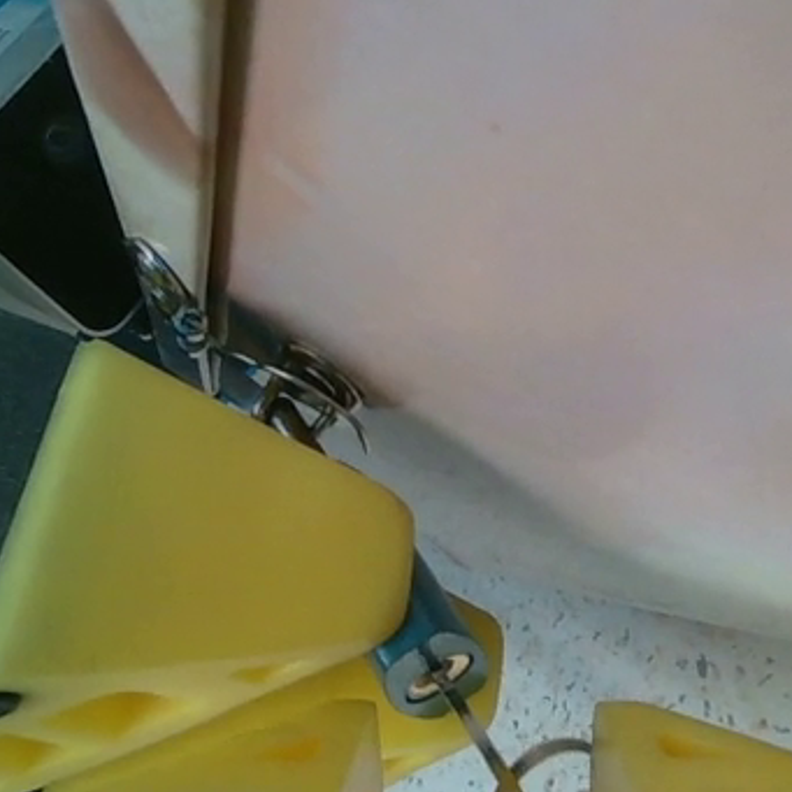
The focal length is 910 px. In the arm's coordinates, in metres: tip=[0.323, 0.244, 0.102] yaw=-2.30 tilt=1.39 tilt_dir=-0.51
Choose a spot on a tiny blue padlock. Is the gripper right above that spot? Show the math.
Tiny blue padlock: pixel (428, 635)
Going straight down, the gripper lands at: (486, 741)
Gap right in the image ≈ 0.003 m
Gap up in the image ≈ 0.007 m
Image right, in the arm's axes = (cos(yaw), sin(yaw)) = (cos(-2.30), sin(-2.30)) = (-0.666, -0.746)
Image up, in the arm's axes = (-sin(yaw), cos(yaw)) = (0.746, -0.666)
Move = gap right * image right + gap up * image up = 0.003 * (-0.666, -0.746) + 0.007 * (0.746, -0.666) = (0.003, -0.007) m
Goal = tip + move = (0.323, 0.244) + (0.003, -0.007) = (0.326, 0.237) m
Distance to move = sqrt(0.003^2 + (-0.007)^2) = 0.008 m
Lined up (within 0.02 m)? 0.008 < 0.02, so yes
